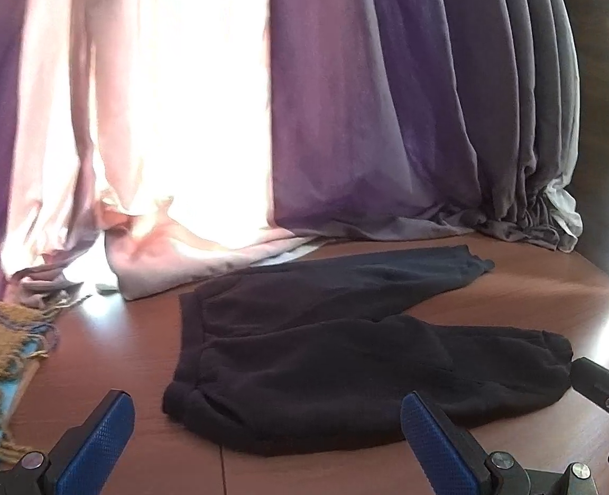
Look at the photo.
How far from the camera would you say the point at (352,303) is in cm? The depth is 42.5 centimeters.
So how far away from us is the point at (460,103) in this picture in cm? About 57.8 centimeters.
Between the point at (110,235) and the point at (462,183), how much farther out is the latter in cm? Looks like 16.2 centimeters.
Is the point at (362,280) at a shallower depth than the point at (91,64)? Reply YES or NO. NO
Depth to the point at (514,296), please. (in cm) 48.3 centimeters, roughly.
